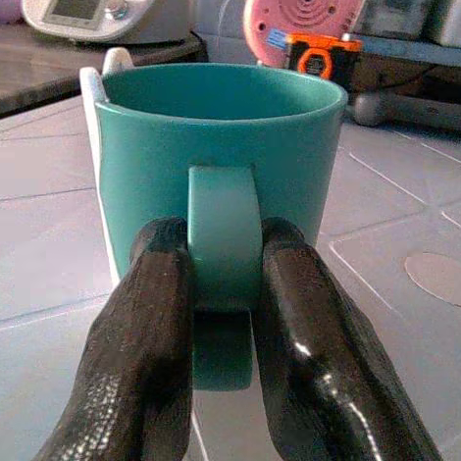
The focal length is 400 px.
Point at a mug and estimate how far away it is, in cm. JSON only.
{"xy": [221, 146], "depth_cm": 9.3}
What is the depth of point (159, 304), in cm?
6.5
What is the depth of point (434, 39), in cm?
46.3
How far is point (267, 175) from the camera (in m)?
0.10
